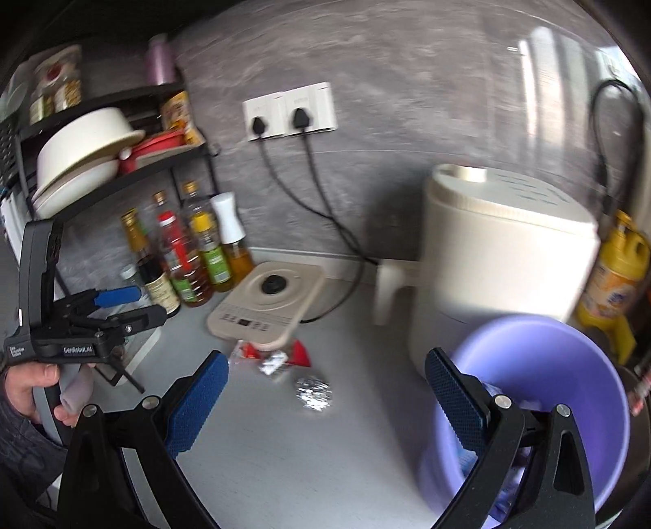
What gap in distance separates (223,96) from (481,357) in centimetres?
59.2

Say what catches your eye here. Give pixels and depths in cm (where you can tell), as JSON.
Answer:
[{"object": "smaller foil wad", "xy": [273, 362], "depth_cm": 34.6}, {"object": "yellow detergent jug", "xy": [619, 265]}, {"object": "red wrapper", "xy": [299, 353], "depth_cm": 35.7}, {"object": "purple bucket", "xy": [549, 358]}, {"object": "crumpled foil ball", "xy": [313, 392], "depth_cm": 28.5}]

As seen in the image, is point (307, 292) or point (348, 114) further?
point (307, 292)

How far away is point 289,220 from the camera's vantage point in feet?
1.673

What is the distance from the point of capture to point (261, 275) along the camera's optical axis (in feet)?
1.742

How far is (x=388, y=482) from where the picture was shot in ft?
0.672

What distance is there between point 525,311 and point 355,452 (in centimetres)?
23.9

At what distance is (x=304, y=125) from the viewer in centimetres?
36.2

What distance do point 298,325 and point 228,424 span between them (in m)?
0.210

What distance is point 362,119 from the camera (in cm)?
34.0

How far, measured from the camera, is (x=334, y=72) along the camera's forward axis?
30.3 centimetres

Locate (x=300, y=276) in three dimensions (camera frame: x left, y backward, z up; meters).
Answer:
(0.052, -0.509, 0.006)

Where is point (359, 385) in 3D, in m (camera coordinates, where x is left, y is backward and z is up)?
(-0.047, -0.321, -0.148)

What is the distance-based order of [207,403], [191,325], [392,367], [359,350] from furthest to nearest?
[191,325] > [359,350] > [392,367] > [207,403]

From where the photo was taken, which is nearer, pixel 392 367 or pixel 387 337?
pixel 392 367

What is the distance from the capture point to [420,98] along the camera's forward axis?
0.942 feet

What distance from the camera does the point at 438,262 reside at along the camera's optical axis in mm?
221

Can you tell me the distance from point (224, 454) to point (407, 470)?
227 mm
